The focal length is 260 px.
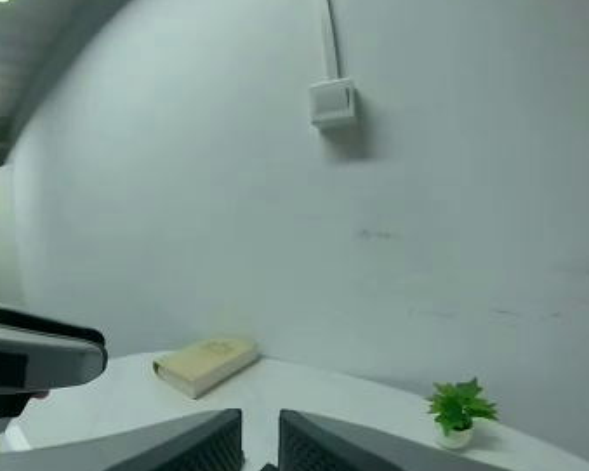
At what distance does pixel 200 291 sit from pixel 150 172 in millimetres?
436

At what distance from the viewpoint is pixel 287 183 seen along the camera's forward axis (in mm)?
601

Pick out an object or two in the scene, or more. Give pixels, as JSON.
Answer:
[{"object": "white table", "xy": [525, 468]}]

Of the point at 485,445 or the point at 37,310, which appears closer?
the point at 485,445

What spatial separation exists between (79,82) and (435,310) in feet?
5.909

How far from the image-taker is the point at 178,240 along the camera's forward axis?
757 mm

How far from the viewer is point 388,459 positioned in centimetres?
6.0

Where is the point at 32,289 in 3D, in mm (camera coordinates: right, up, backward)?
(-2341, -371, -1662)

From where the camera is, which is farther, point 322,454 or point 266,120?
point 266,120

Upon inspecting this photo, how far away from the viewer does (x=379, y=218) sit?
521mm

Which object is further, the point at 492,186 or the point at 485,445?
the point at 492,186

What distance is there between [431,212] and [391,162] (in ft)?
0.400

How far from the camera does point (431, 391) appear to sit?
0.465m

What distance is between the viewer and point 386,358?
509 millimetres

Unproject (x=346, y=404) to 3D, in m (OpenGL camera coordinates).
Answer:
(0.107, -0.315, -0.432)

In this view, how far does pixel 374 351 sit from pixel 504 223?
36.1 centimetres

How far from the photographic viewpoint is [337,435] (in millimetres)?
76

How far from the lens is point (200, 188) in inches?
27.94
